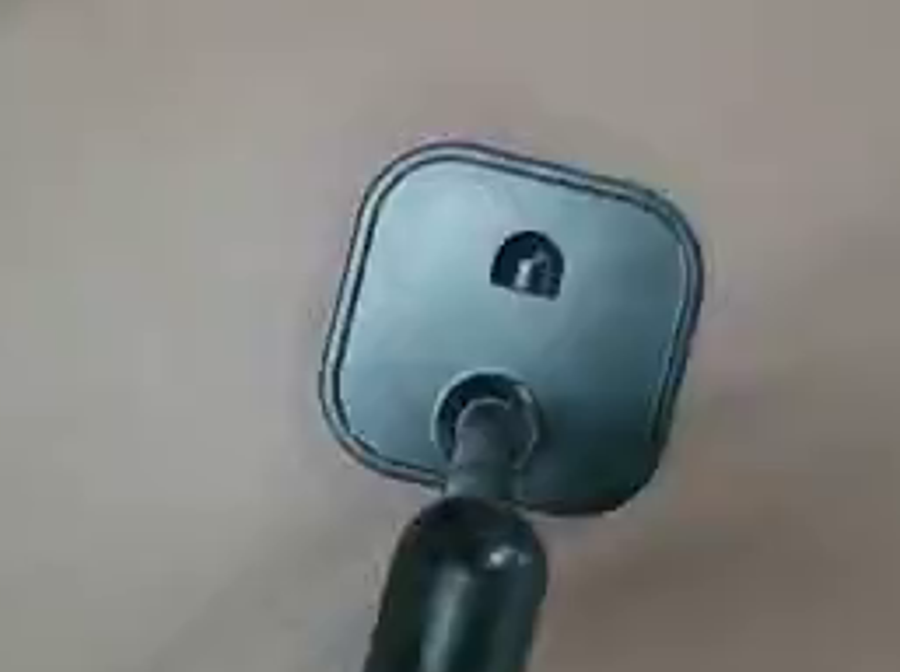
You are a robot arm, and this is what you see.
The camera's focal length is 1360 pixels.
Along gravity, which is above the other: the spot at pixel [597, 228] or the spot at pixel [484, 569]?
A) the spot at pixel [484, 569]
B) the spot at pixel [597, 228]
A
